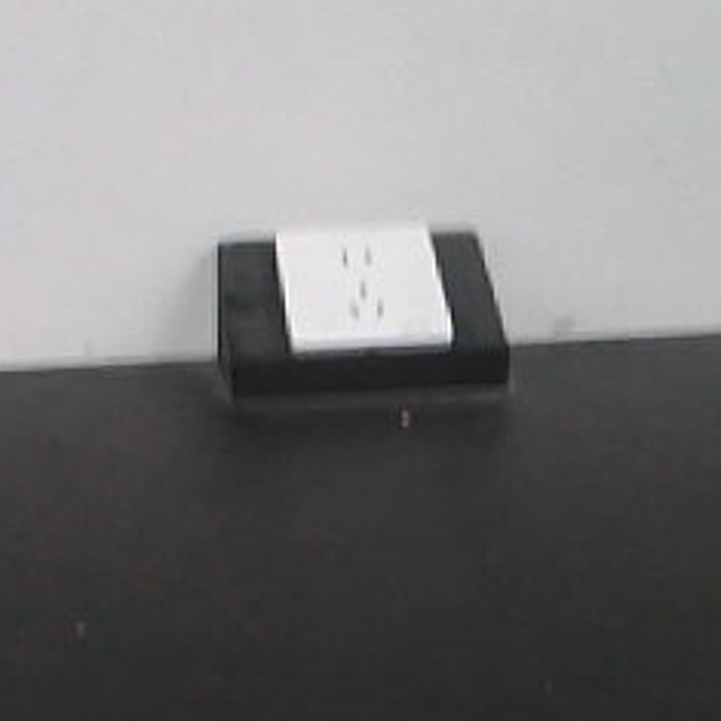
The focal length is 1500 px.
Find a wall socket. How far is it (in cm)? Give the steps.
Location: (357, 286)
Edge pixels: (282, 292), (442, 285)
Span in pixels = √((442 − 282)² + (292 − 285)²) = 160 px
Actual span ≈ 8.7 cm
Distance from the camera = focal length × actual span ÷ span in pixels = 1500 × 8.7 ÷ 160 = 81.6 cm
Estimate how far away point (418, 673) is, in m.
0.499
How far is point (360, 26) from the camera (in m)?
0.814
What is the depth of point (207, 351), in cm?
88.6
